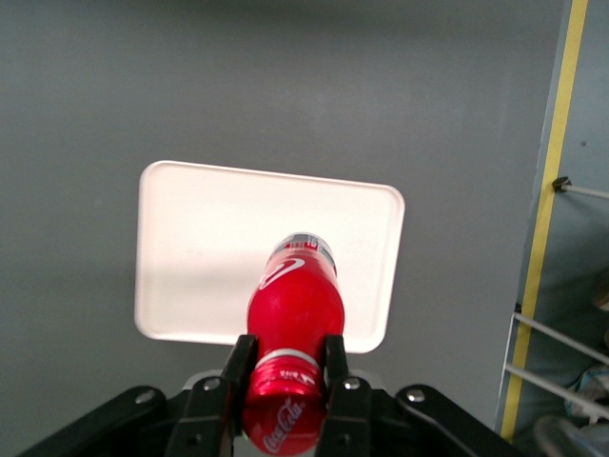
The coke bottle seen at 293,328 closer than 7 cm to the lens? No.
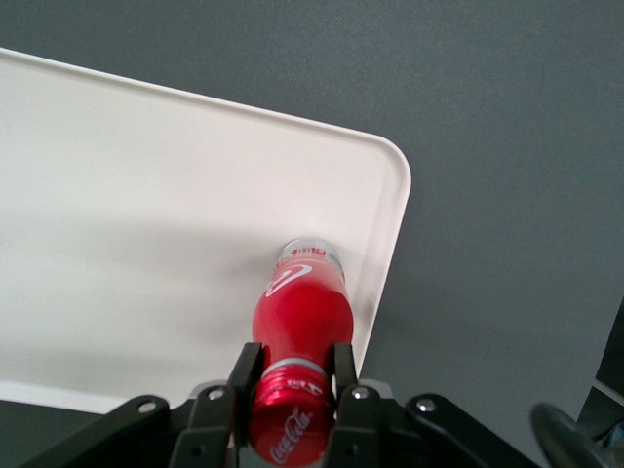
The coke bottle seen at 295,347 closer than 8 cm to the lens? No.
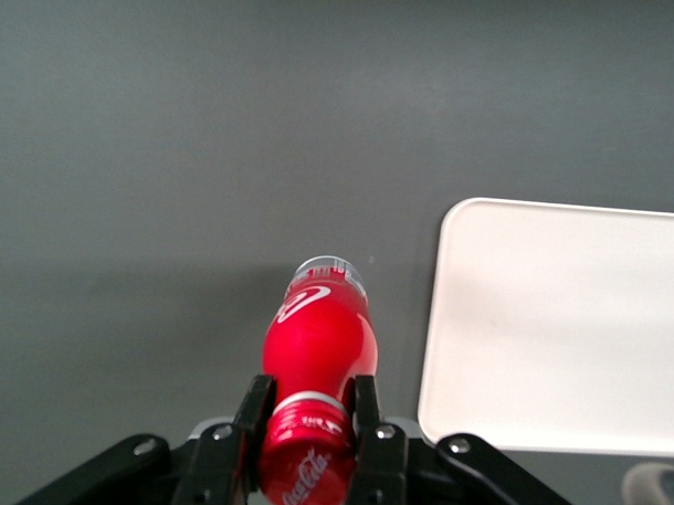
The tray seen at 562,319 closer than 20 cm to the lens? No.
